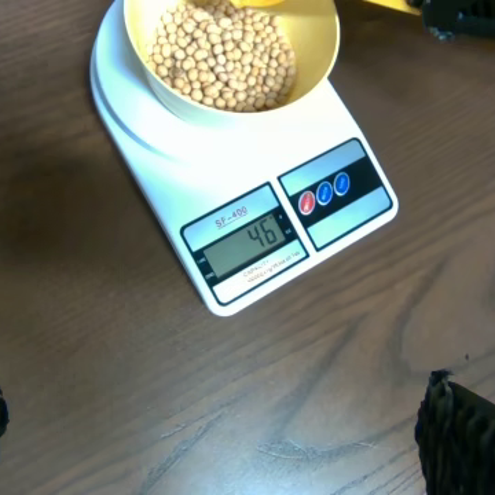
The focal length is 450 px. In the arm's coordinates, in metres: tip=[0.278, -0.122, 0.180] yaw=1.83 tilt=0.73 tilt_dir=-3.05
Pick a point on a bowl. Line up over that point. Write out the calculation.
Bowl: at (318, 39)
Spot straight below the gripper: (170, 379)
Offset right in the picture ≈ 0.078 m
Offset up in the picture ≈ 0.196 m
Picture right, in the arm's axes = (cos(yaw), sin(yaw)) = (cos(1.83), sin(1.83)) = (-0.256, 0.967)
Picture up, in the arm's axes = (-sin(yaw), cos(yaw)) = (-0.967, -0.256)
Move = offset right * picture right + offset up * picture up = 0.078 * (-0.256, 0.967) + 0.196 * (-0.967, -0.256) = (-0.210, 0.025) m
New position = tip + move = (0.278, -0.122) + (-0.210, 0.025) = (0.068, -0.097) m
Distance to move = sqrt((-0.210)^2 + 0.025^2) = 0.211 m
Lined up to begin with (within 0.02 m)? 0.211 >= 0.02, so no
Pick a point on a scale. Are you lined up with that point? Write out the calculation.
Scale: at (270, 194)
Spot straight below the gripper: (170, 379)
Offset right in the picture ≈ 0.058 m
Offset up in the picture ≈ 0.115 m
Picture right, in the arm's axes = (cos(yaw), sin(yaw)) = (cos(1.83), sin(1.83)) = (-0.256, 0.967)
Picture up, in the arm's axes = (-sin(yaw), cos(yaw)) = (-0.967, -0.256)
Move = offset right * picture right + offset up * picture up = 0.058 * (-0.256, 0.967) + 0.115 * (-0.967, -0.256) = (-0.126, 0.027) m
New position = tip + move = (0.278, -0.122) + (-0.126, 0.027) = (0.152, -0.095) m
Distance to move = sqrt((-0.126)^2 + 0.027^2) = 0.129 m
Lined up (within 0.02 m)? 0.129 >= 0.02, so no
